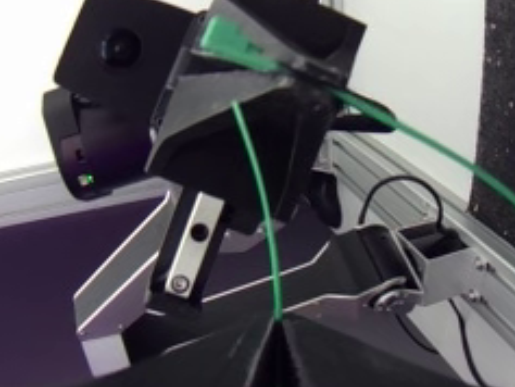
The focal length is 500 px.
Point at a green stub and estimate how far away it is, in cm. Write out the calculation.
Location: (224, 42)
Opposite edges: (202, 30), (276, 67)
Apparent size = √((276 − 202)² + (67 − 30)²) = 83 px
Real size ≈ 1.4 cm
Distance = focal length × real size / apparent size = 500 × 1.4 / 83 = 8.4 cm
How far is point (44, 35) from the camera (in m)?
0.647
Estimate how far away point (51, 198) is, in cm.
70.7
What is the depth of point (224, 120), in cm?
10.9
